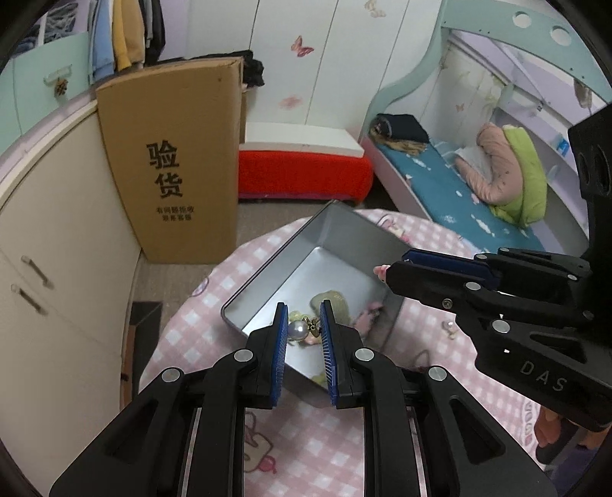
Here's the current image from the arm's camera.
Q1. Please determine how far apart the spot at <489, 187> and the spot at <401, 330> are. (in cm)
A1. approx. 139.4 cm

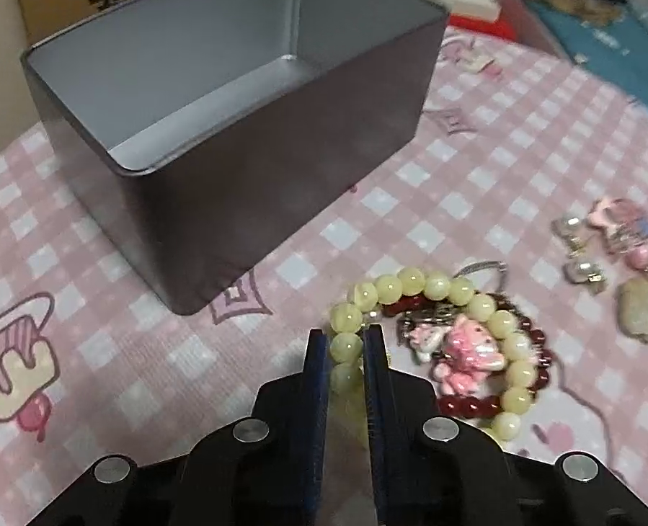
Q2. Please determine how far apart the spot at <602, 438> and the spot at <524, 63> are. (in cm)
A2. approx. 24.8 cm

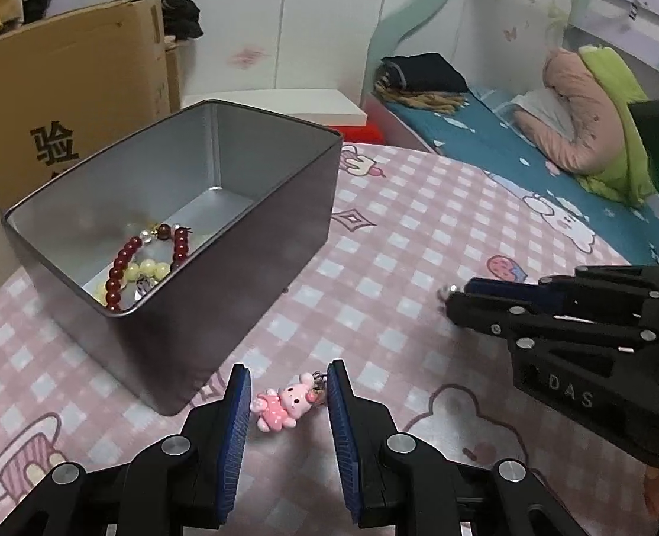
Q3. Please determine how far apart the spot at <310, 77> and the spot at <469, 413> are. (in cm)
A3. approx. 148.6 cm

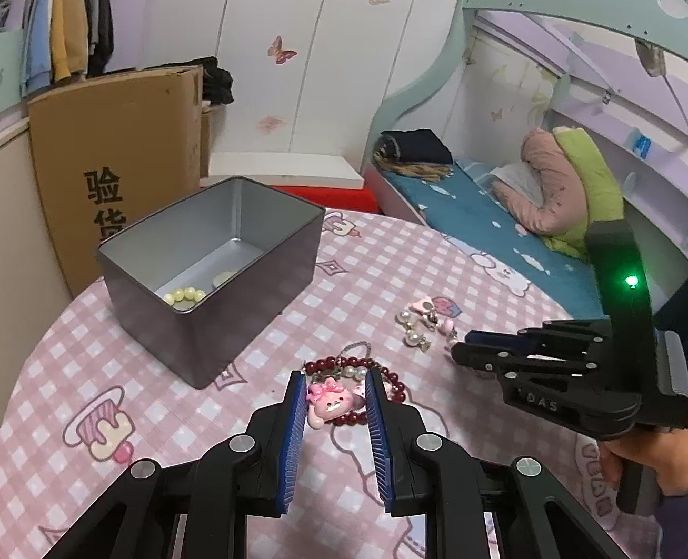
Q4. Please determine how far apart the spot at <604, 293> and the spot at <223, 357> are. (in cm)
A4. approx. 21.6 cm

